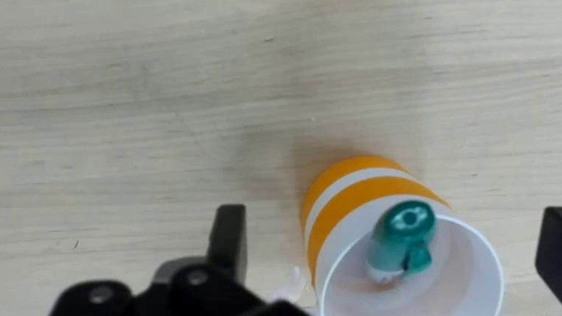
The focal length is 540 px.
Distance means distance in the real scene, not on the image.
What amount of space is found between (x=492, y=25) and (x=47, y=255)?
24.6cm

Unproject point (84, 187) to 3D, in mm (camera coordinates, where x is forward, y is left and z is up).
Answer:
(265, 95, -14)

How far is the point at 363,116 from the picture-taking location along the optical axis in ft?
0.89

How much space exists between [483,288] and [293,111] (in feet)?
0.38

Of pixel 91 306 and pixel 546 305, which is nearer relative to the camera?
pixel 91 306

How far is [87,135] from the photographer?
25.7cm

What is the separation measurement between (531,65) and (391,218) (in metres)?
0.16

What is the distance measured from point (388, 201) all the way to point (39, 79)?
163 mm

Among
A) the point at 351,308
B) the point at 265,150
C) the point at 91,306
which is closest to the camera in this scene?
the point at 91,306

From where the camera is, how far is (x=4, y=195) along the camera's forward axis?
262 millimetres

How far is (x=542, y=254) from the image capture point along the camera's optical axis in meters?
0.16

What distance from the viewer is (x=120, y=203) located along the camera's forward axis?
0.883ft

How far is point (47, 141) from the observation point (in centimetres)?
25.6

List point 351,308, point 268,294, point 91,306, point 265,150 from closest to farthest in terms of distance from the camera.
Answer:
point 91,306, point 351,308, point 265,150, point 268,294

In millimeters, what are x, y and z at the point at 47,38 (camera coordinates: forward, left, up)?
(243, 103, 52)

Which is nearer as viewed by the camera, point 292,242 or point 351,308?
point 351,308

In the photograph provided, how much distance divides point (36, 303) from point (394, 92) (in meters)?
0.21

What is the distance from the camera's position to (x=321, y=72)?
10.25 inches

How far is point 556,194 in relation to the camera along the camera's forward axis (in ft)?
0.97

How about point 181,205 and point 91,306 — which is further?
point 181,205

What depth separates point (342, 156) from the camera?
0.902 feet

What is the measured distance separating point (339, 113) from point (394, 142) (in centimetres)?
3.3

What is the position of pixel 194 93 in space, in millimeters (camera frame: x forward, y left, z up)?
(257, 40, 30)
